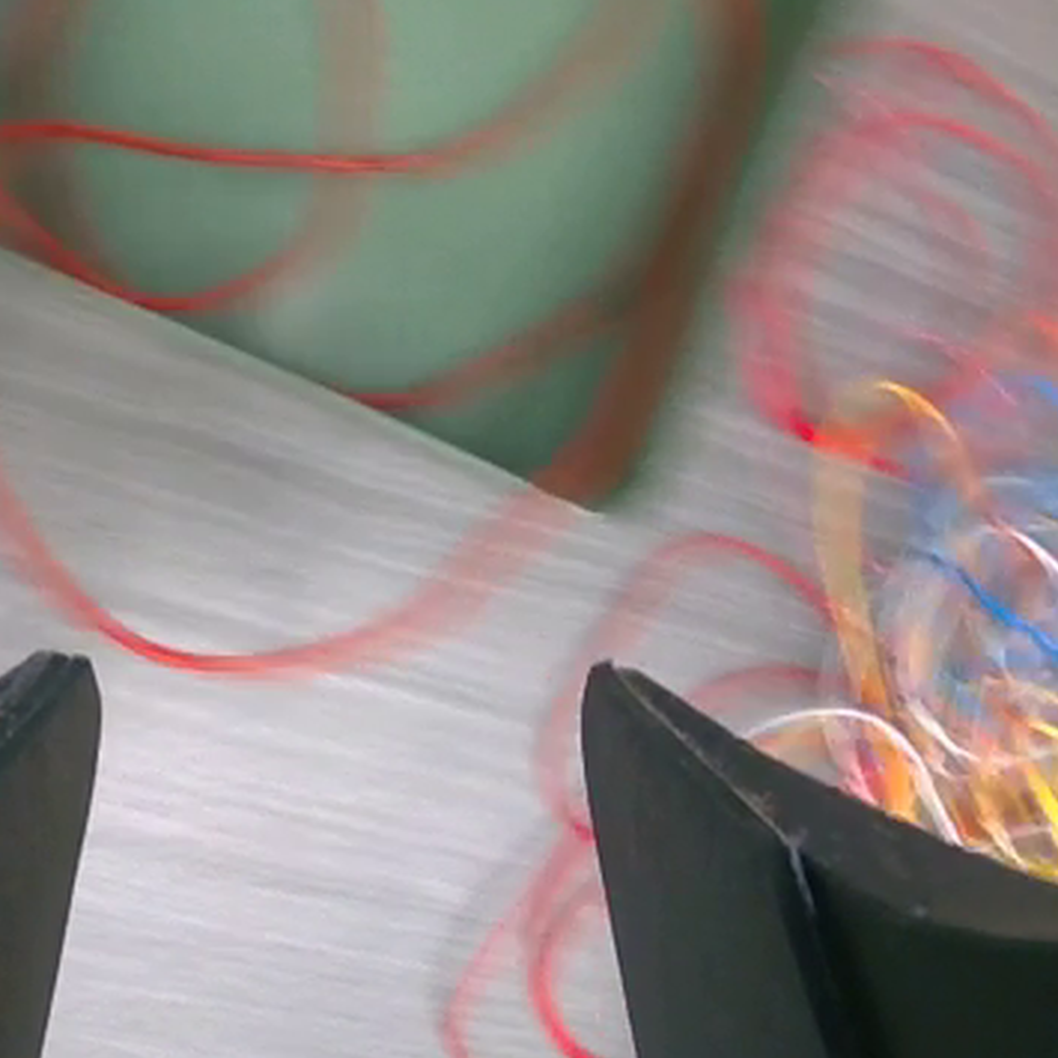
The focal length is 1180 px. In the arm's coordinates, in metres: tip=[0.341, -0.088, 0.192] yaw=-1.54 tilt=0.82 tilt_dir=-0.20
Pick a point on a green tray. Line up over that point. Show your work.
Green tray: at (192, 43)
Spot straight below the gripper: (193, 558)
Error right in the picture: about 0.001 m
Error up in the picture: about 0.135 m
Picture right, in the arm's axes = (cos(yaw), sin(yaw)) = (cos(-1.54), sin(-1.54)) = (0.031, -1.000)
Picture up, in the arm's axes = (-sin(yaw), cos(yaw)) = (1.000, 0.031)
Move = error right * picture right + error up * picture up = 0.001 * (0.031, -1.000) + 0.135 * (1.000, 0.031) = (0.135, 0.003) m
Target = tip + move = (0.341, -0.088) + (0.135, 0.003) = (0.476, -0.085) m
Length of the move = sqrt(0.135^2 + 0.003^2) = 0.135 m
Already lined up (within 0.02 m)? 0.135 >= 0.02, so no
